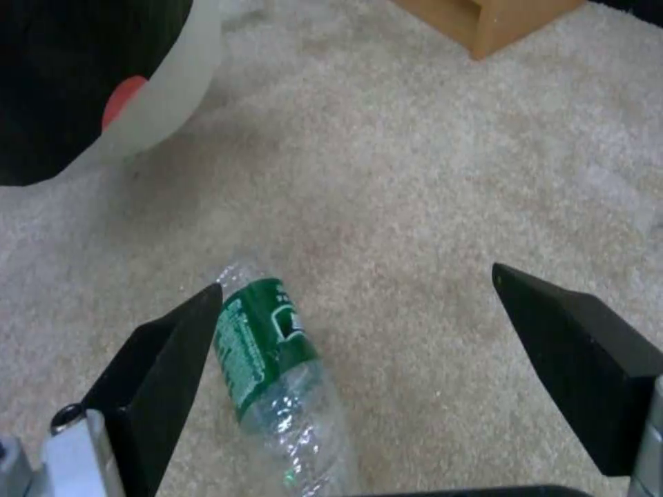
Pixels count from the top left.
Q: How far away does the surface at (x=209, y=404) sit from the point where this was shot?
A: Approx. 24.7 cm.
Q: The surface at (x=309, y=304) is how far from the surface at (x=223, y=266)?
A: Approx. 8.6 cm.
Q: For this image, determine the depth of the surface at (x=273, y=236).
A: Approx. 32.9 cm.
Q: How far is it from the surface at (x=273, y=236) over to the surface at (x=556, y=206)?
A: Approx. 28.6 cm.
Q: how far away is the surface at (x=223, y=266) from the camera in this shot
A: Approx. 31.2 cm.
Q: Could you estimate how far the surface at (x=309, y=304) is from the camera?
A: Approx. 29.0 cm.
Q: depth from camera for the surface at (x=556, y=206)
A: Approx. 34.5 cm.
